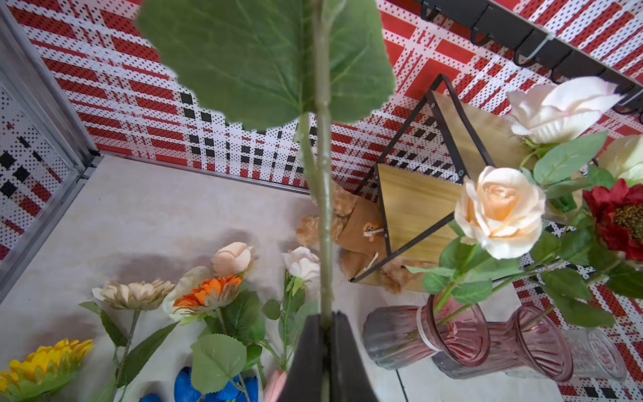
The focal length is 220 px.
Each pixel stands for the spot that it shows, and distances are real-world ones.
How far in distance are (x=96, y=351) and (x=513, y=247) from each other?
548 millimetres

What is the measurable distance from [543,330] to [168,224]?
2.303 feet

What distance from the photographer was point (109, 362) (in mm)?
337

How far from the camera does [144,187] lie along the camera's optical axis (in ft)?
1.585

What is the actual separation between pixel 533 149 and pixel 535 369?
31.0cm

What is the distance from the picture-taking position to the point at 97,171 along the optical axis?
1.534ft

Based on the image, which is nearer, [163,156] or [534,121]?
[534,121]

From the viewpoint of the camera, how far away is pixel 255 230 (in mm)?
513

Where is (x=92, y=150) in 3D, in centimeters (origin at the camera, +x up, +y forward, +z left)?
(10.1, 50.5, 52.0)

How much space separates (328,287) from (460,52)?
0.439 meters

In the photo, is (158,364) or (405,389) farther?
(405,389)

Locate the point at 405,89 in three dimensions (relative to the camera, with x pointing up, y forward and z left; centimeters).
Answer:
(19.0, 42.3, -15.1)

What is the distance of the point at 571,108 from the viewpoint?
0.202 meters

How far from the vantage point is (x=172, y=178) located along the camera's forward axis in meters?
0.513

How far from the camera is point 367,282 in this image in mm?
530

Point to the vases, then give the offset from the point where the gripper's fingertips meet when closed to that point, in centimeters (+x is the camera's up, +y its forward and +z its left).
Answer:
(451, 334), offset (-14.8, 25.7, -19.8)

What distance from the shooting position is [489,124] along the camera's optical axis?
14.50 inches

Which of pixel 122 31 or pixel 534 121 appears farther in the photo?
pixel 122 31
